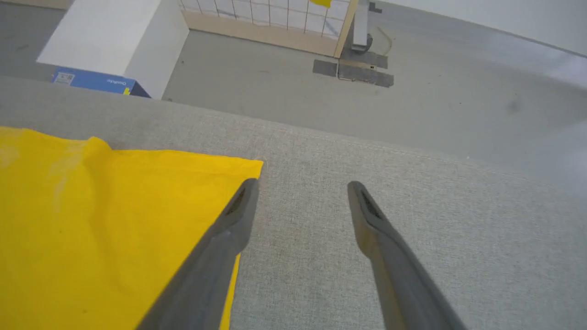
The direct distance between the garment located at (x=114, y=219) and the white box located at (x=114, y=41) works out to 20.5 inches.
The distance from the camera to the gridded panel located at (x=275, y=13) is 23.3 inches.
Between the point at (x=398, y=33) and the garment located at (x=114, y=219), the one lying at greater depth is the point at (x=398, y=33).
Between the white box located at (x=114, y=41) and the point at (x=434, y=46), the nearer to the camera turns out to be the white box located at (x=114, y=41).
